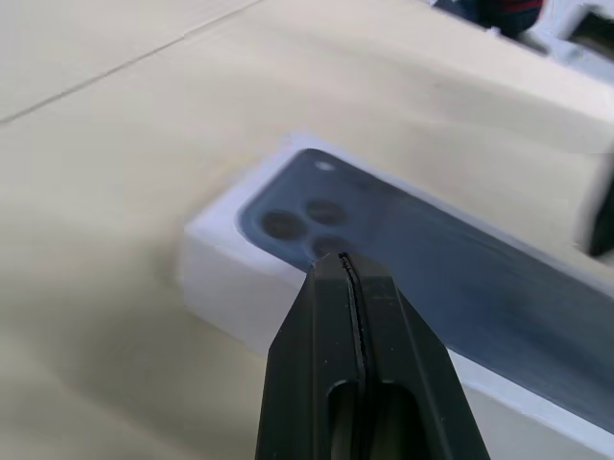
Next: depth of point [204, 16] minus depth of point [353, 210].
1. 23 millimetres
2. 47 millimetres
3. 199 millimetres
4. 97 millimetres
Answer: 3. 199 millimetres
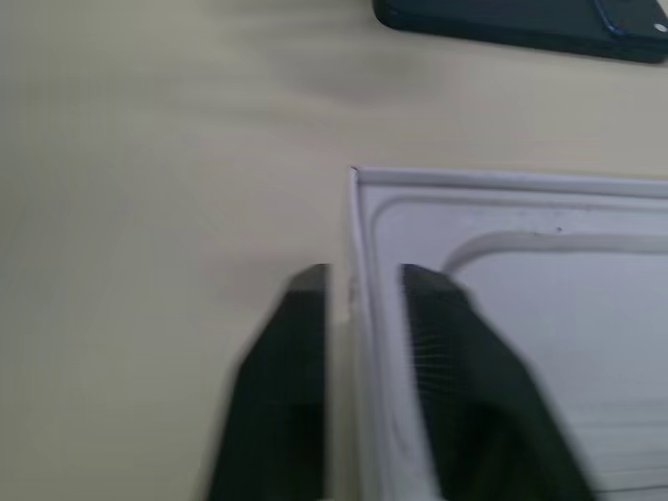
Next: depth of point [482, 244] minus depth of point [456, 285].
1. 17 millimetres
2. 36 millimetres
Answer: 2. 36 millimetres
